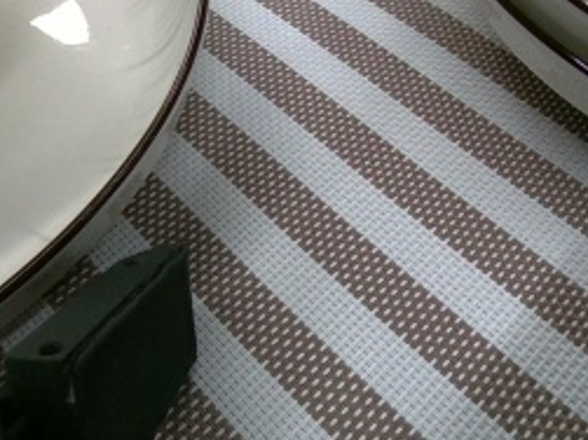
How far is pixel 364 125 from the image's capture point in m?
0.125

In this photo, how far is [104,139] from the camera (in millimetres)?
118

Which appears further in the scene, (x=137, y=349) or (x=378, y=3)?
(x=378, y=3)

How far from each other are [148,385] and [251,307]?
0.111ft

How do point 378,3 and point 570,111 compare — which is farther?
point 378,3

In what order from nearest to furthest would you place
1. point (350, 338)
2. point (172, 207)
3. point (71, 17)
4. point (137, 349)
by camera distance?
point (137, 349) < point (350, 338) < point (172, 207) < point (71, 17)

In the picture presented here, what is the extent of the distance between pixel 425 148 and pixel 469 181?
0.044 feet

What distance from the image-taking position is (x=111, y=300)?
0.228 feet

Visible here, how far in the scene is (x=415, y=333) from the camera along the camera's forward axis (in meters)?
0.097

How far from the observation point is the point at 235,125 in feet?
0.422

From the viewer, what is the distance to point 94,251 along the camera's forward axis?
0.115 meters

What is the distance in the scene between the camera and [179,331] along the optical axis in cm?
8.3

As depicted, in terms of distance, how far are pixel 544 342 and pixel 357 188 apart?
52 millimetres

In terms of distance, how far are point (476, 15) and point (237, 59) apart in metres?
0.068

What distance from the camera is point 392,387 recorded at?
0.304ft

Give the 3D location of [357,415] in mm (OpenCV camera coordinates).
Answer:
(12, 36, 91)

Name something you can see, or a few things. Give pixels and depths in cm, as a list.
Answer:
- striped mat [357, 253]: 10.7 cm

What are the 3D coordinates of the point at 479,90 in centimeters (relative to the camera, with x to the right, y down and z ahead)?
(4.7, -3.3, 12.6)
